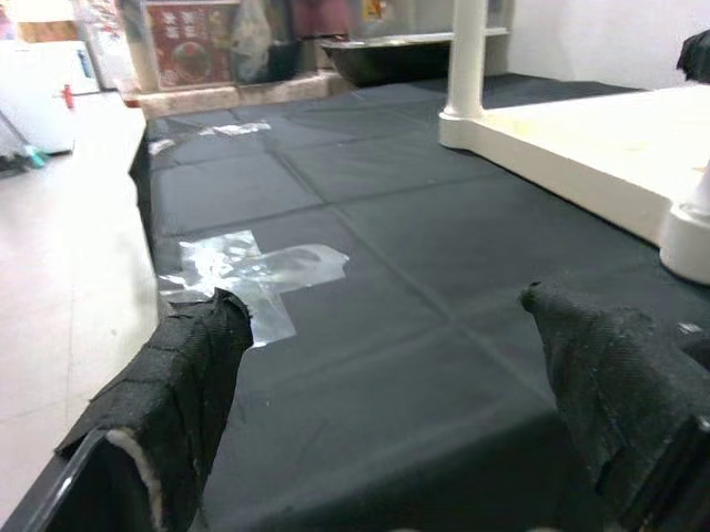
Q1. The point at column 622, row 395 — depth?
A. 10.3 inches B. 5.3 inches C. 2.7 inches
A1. C

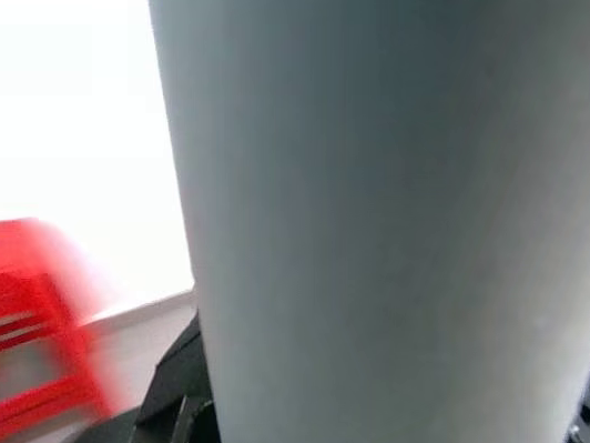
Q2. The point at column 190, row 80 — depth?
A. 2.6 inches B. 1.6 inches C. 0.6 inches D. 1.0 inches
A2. B

